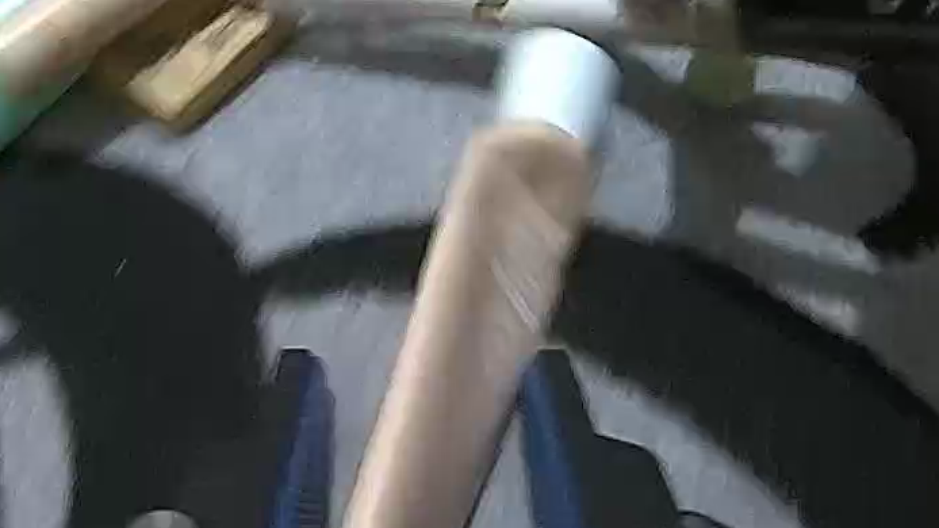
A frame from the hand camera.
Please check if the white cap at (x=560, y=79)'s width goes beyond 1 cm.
yes

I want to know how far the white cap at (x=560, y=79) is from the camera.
around 13.8 cm

